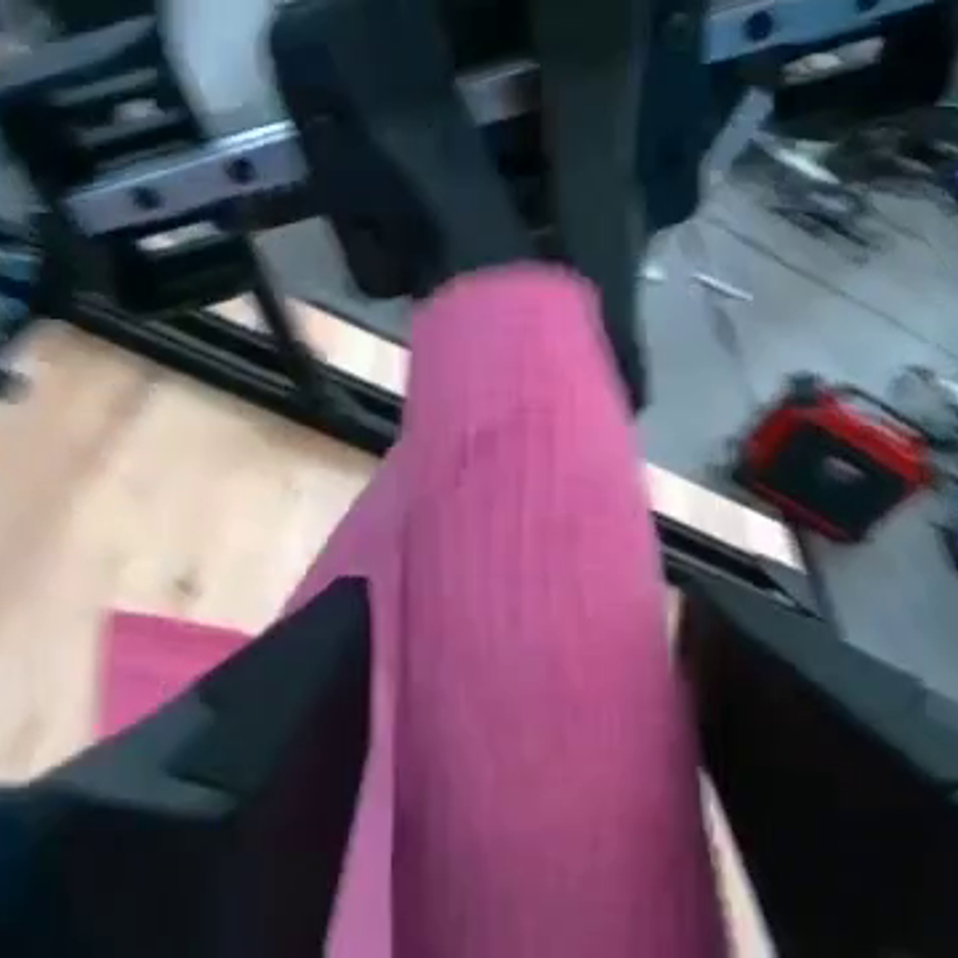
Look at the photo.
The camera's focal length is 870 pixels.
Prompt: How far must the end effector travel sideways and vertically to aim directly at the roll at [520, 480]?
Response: left by 0.1 inches, up by 0.9 inches

